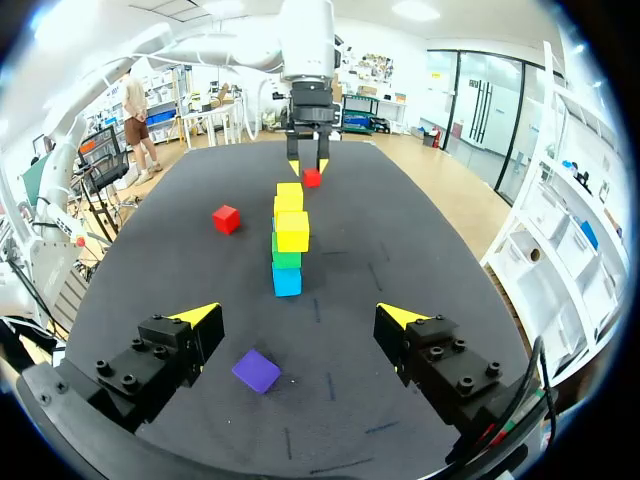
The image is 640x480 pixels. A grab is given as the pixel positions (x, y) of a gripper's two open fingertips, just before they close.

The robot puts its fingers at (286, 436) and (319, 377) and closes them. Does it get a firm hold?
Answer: No

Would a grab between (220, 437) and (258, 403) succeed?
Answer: No

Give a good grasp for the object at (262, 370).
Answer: [[238, 357], [284, 393]]

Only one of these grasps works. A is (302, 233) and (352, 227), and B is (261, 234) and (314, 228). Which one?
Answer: B

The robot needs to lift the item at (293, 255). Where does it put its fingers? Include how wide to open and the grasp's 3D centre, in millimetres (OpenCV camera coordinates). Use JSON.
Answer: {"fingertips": [[266, 229], [315, 229]], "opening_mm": 56, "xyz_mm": [-19, -5, 242]}

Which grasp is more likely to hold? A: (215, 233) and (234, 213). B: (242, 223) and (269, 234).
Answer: A

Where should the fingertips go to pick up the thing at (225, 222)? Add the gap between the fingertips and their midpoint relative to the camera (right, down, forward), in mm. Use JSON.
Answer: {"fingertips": [[215, 238], [242, 212]], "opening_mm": 72, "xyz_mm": [-124, -14, 326]}

